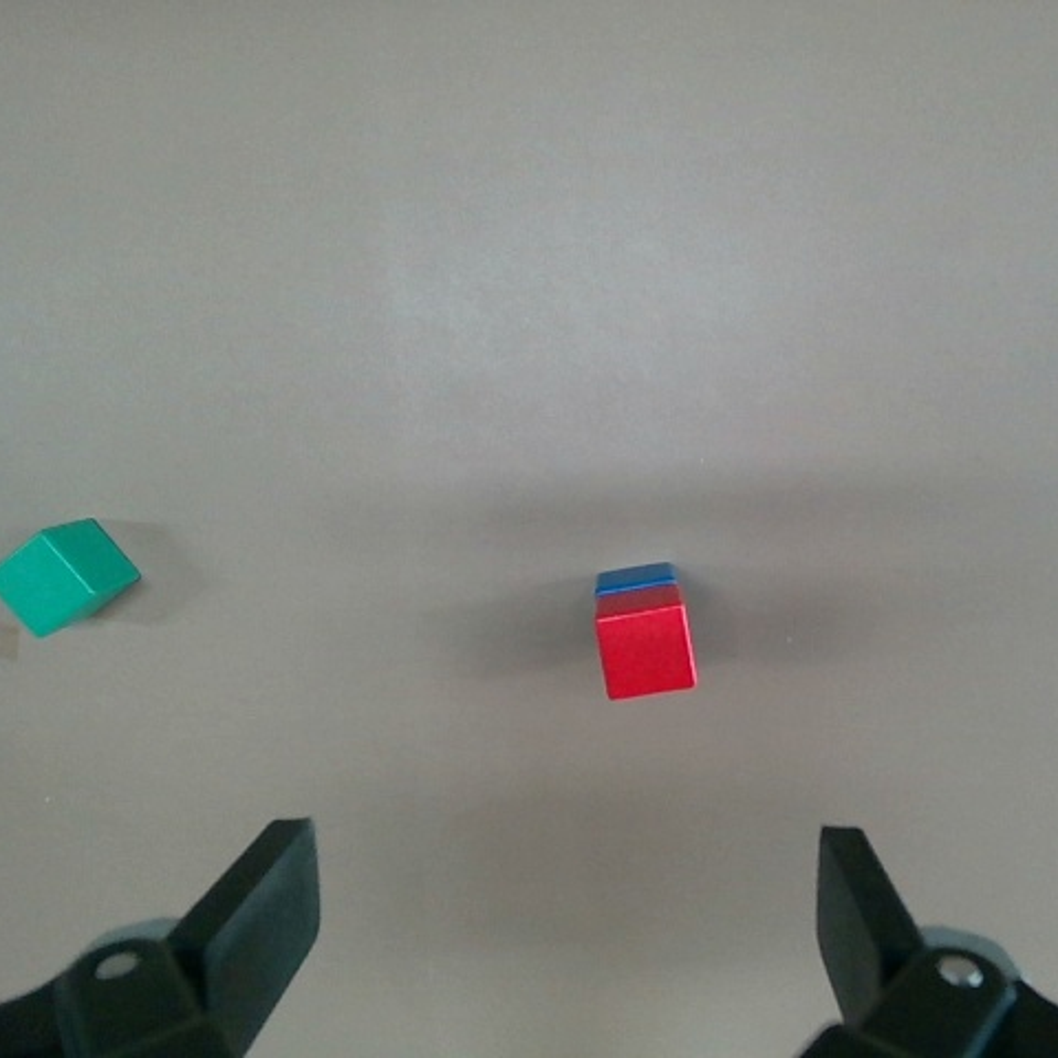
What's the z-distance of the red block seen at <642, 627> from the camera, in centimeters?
about 46.6 cm
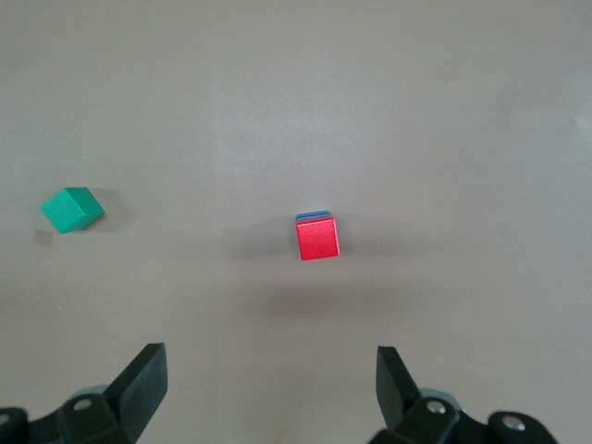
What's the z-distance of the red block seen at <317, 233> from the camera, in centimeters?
about 46.5 cm
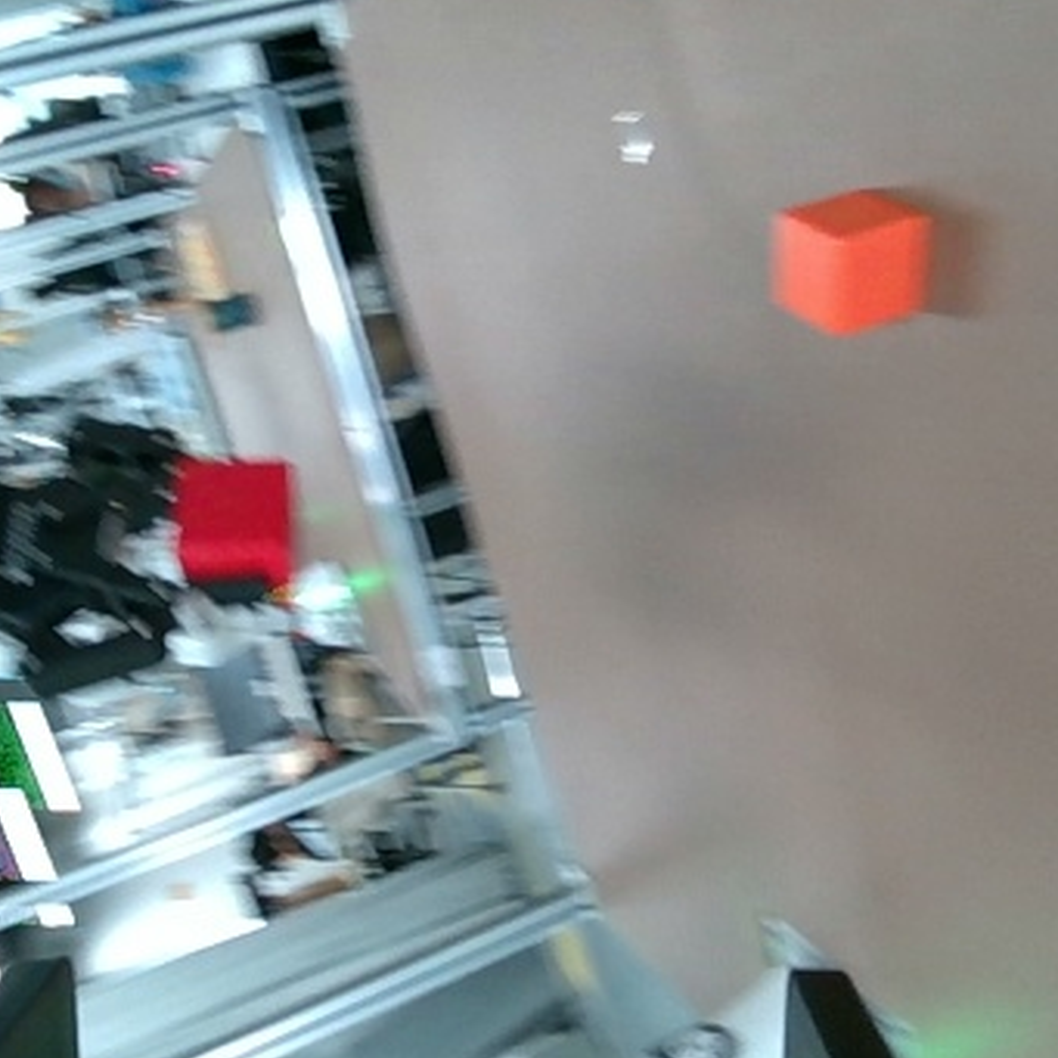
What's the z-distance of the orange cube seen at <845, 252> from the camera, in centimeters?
about 54.0 cm
